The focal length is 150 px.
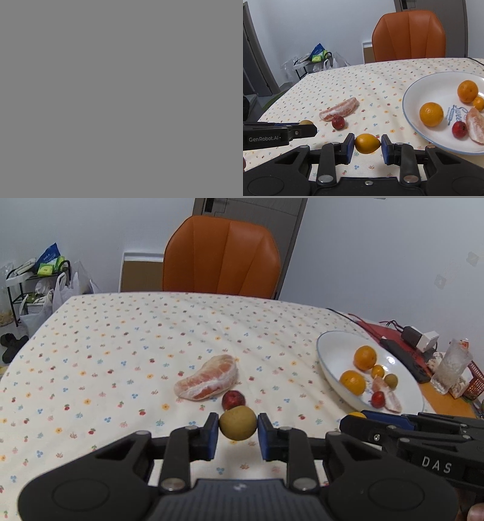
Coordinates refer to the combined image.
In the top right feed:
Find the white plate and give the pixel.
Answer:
[429, 82]

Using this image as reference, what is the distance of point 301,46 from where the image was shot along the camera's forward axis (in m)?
2.115

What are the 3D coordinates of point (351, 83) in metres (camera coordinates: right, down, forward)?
(-0.037, -0.043, 0.424)

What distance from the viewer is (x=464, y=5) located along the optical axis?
3.775ft

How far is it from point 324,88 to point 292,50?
222.1 centimetres

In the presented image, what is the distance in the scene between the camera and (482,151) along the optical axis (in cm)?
11.5

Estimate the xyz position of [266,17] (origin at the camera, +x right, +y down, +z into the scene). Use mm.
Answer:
(-1775, -1476, 1899)

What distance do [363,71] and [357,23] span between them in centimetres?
154.3

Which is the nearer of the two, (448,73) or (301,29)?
(448,73)

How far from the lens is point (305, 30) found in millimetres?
1939

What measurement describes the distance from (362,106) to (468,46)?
6.013ft

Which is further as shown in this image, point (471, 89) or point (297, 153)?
point (471, 89)

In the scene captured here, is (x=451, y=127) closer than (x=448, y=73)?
Yes

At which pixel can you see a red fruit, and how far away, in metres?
[459, 129], 0.168 metres

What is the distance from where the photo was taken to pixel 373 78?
41.3 cm

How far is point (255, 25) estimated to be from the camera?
6.313 feet

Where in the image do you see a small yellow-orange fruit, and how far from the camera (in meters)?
(367,143), 0.126 meters

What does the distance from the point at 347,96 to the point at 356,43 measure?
169.7 cm

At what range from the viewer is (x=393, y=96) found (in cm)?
31.1

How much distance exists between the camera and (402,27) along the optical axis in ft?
2.826
